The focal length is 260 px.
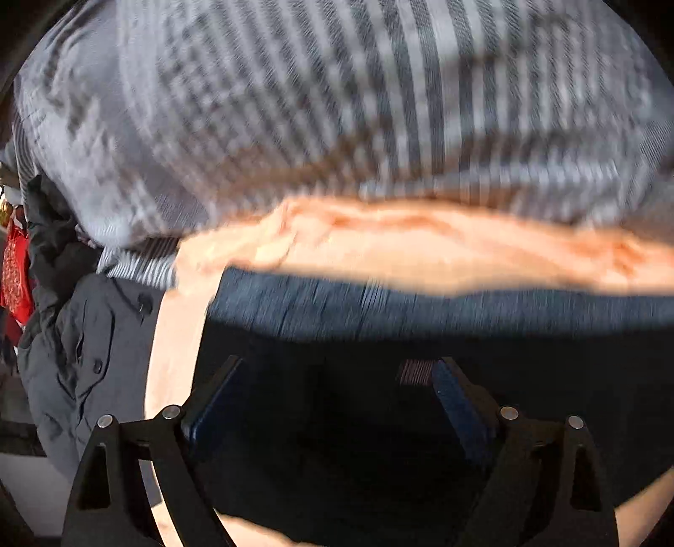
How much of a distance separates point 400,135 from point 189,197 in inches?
7.16

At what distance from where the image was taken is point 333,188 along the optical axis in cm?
18.3

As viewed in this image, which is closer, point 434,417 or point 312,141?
point 434,417

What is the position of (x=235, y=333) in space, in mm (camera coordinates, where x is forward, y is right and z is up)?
(181, -77, -35)

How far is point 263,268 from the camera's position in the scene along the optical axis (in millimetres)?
196

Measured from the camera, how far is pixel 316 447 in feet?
0.435

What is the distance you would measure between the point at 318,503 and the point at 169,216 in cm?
26.4

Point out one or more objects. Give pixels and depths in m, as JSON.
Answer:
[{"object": "dark pants", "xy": [379, 442], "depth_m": 0.127}, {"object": "striped blanket", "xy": [337, 105], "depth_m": 0.126}]

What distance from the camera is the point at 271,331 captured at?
17.5 centimetres

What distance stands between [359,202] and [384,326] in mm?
94

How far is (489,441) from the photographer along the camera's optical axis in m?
0.061

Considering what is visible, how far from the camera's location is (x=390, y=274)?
0.172 m

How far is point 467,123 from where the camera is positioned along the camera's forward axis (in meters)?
0.117

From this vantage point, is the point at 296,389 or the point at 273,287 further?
the point at 273,287

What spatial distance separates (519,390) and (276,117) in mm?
222

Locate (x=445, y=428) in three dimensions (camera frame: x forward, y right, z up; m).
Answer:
(0.121, 0.059, -0.079)

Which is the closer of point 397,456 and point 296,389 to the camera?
point 397,456

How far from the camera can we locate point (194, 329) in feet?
0.638
